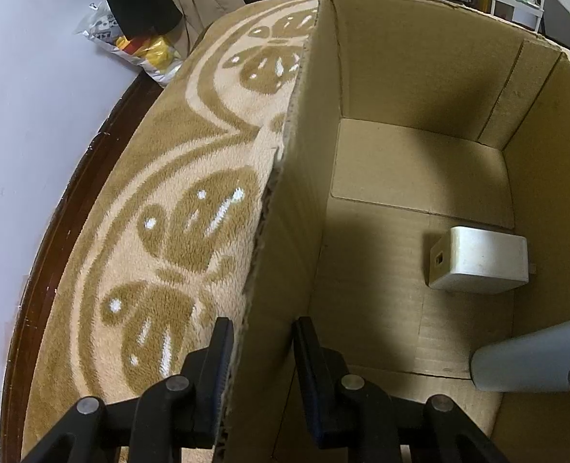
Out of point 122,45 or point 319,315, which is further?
point 122,45

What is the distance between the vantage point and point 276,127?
0.242 metres

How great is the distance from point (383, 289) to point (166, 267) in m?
0.158

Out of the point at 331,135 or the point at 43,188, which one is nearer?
the point at 331,135

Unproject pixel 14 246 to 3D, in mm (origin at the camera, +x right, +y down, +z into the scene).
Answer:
(-856, 31, 654)

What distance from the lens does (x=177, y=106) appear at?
0.298 m

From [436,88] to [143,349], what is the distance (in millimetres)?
276

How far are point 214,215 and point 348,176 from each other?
0.342 ft

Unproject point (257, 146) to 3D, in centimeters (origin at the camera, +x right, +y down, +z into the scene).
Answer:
(-2.2, -7.1, 24.0)

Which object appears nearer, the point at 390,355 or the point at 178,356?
the point at 390,355

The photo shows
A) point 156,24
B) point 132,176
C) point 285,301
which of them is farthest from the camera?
point 156,24

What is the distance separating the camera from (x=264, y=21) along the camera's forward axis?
34.5cm

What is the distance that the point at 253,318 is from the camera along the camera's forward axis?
0.249 feet

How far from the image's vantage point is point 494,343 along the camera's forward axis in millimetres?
122

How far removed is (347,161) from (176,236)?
14.1cm

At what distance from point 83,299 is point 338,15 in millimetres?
295

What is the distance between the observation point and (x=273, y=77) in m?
0.276

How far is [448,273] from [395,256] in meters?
0.042

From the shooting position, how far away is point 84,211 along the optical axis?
895 mm

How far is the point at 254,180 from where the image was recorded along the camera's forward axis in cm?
22.3

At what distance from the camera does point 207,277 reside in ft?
0.658

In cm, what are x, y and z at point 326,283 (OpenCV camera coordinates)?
(2.5, 3.0, 17.2)

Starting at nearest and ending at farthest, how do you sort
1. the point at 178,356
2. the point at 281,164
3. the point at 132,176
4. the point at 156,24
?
the point at 281,164, the point at 178,356, the point at 132,176, the point at 156,24
